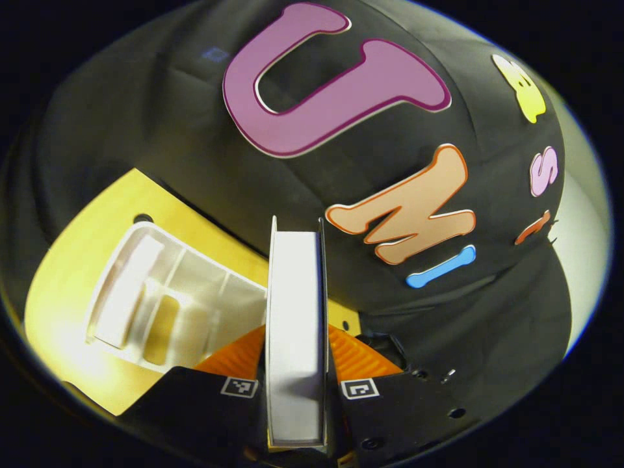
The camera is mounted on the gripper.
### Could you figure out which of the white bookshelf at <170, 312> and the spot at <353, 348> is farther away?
The white bookshelf at <170, 312>

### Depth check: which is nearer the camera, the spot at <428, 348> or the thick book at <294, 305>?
The thick book at <294, 305>

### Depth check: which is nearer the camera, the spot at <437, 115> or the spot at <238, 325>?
The spot at <437, 115>

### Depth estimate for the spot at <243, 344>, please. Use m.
Roughly 0.106 metres

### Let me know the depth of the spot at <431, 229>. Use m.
Roughly 0.449 metres

